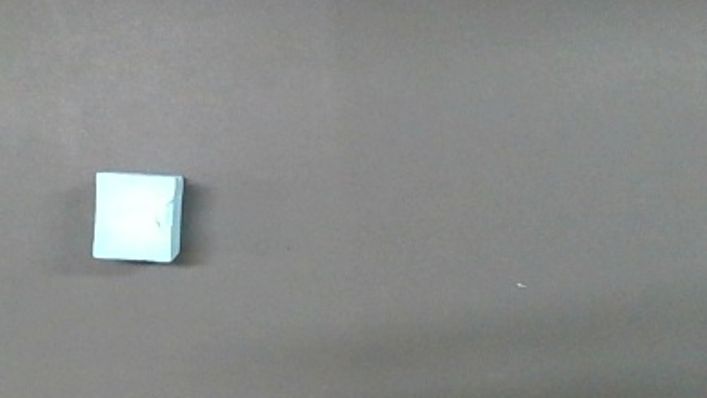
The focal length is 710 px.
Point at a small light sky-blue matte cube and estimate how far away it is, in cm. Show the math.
Position in the image: (137, 206)
Endpoints: (135, 261), (140, 174)
Apparent size = sqrt((140 - 135)**2 + (261 - 174)**2) = 87 px
Physical size ~ 6.3 cm
Depth = focal length * physical size / apparent size = 710 * 6.3 / 87 = 51.4 cm
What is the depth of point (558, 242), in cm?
57.4
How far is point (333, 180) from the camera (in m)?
0.56
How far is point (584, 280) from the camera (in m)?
0.58
